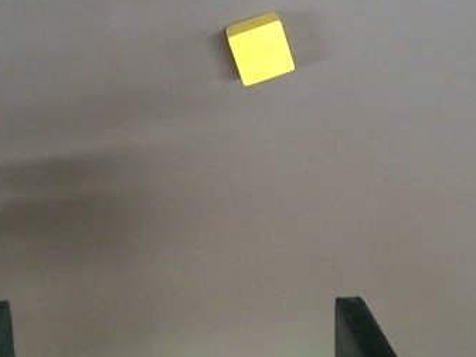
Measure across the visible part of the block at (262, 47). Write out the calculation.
Real span ≈ 5.0 cm
Edges: (234, 57), (286, 40)
Span in the image = √((286 - 234)² + (57 - 40)²) = 55 px
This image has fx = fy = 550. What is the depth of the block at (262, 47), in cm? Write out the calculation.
Distance from the camera = focal length · real span / span in the image = 550 · 5.0 / 55 = 50.0 cm
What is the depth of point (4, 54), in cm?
54.3
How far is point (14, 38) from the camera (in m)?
0.538
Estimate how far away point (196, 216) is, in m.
0.606
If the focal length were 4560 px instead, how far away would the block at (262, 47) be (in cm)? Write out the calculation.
Distance from the camera = focal length · real span / span in the image = 4560 · 5.0 / 55 = 414.5 cm
